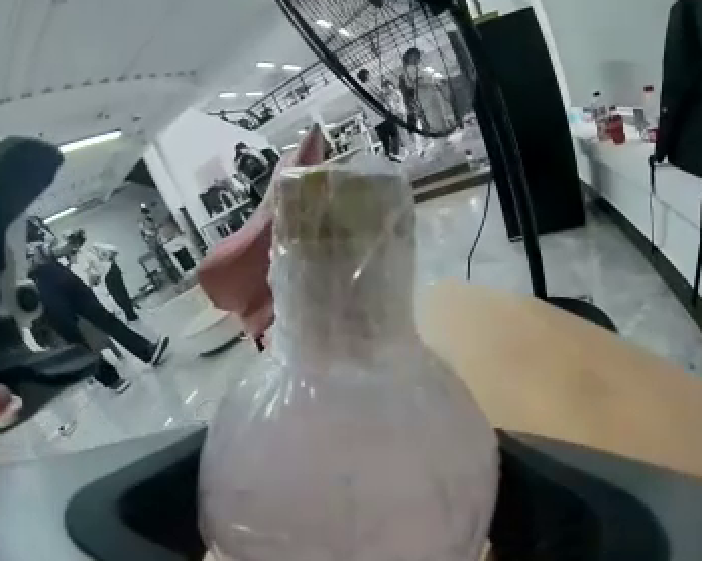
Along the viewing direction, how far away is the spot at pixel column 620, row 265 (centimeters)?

The spot at pixel column 620, row 265 is at a depth of 98.8 cm.

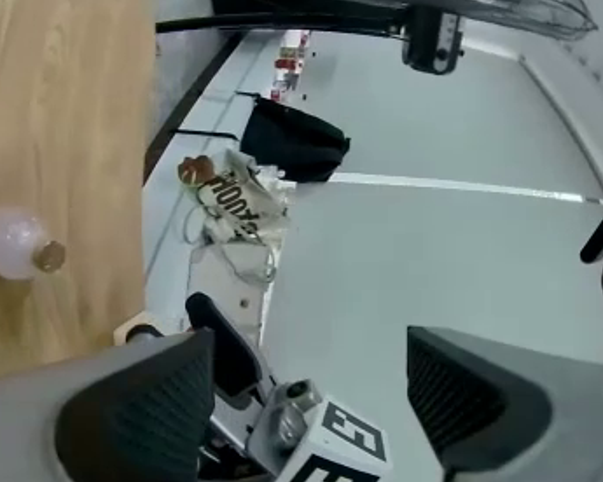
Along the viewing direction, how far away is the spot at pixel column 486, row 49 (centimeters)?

The spot at pixel column 486, row 49 is at a depth of 185.7 cm.

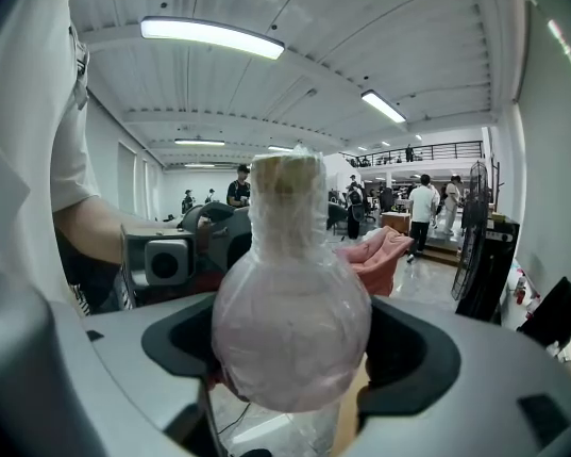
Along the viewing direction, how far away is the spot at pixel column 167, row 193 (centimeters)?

The spot at pixel column 167, row 193 is at a depth of 503.8 cm.

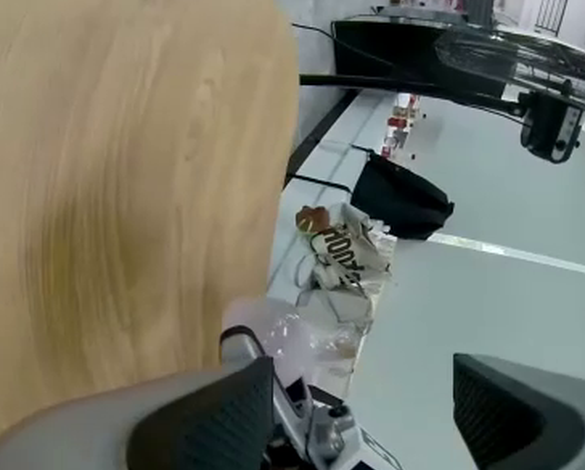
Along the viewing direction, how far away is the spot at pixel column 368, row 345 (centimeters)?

The spot at pixel column 368, row 345 is at a depth of 88.8 cm.

